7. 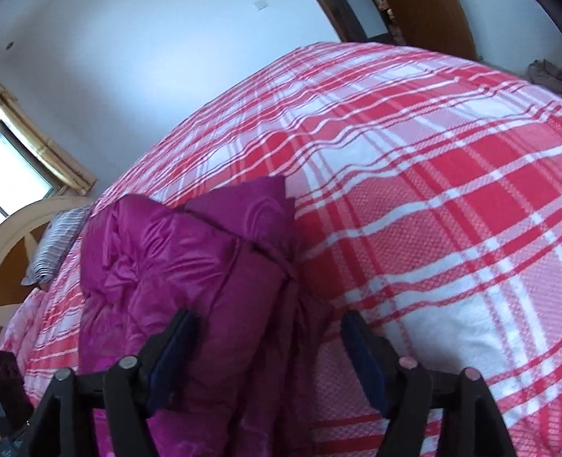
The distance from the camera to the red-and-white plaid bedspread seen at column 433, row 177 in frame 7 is 14.4 centimetres.
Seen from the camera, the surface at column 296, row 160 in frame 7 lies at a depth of 25.2 centimetres.
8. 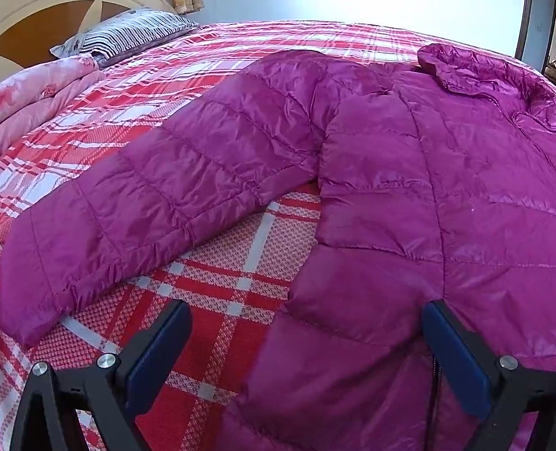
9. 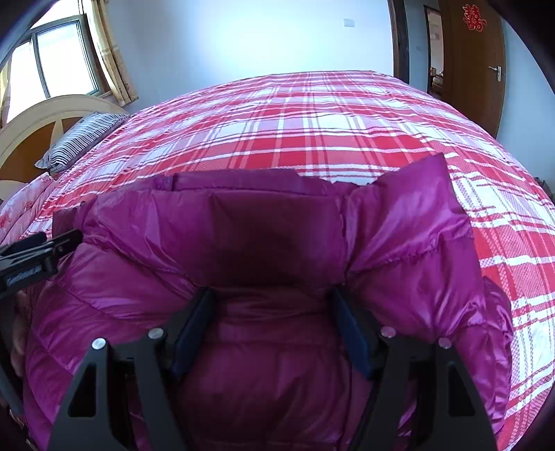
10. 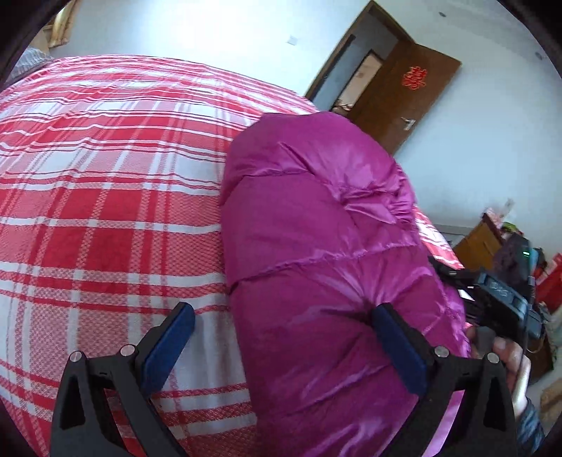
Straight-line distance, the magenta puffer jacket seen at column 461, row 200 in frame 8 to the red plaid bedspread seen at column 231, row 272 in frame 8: 13.3 centimetres.
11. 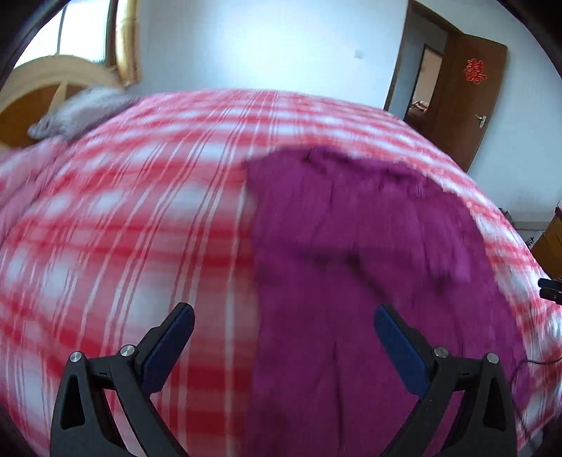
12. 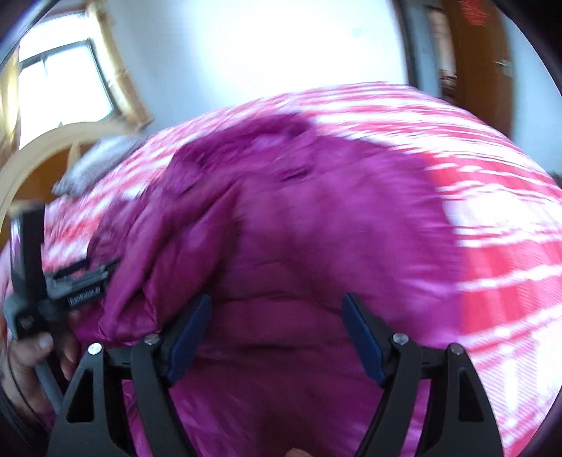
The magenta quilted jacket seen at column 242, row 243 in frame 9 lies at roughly 11.5 centimetres from the camera.
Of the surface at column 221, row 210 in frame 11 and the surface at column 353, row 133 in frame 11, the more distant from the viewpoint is the surface at column 353, row 133 in frame 11.
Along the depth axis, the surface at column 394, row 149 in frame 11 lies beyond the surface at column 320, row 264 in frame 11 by 35.7 centimetres.
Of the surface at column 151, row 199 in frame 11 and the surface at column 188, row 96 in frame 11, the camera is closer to the surface at column 151, row 199 in frame 11.
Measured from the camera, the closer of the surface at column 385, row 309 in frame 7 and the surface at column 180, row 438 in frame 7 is the surface at column 180, row 438 in frame 7.
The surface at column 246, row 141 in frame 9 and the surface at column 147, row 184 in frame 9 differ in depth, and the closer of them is the surface at column 147, row 184 in frame 9.
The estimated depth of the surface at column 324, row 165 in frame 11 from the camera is 35.3 centimetres.
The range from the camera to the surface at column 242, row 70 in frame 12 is 158.2 centimetres.
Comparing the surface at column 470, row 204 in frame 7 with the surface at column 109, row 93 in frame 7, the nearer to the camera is the surface at column 470, row 204 in frame 7.
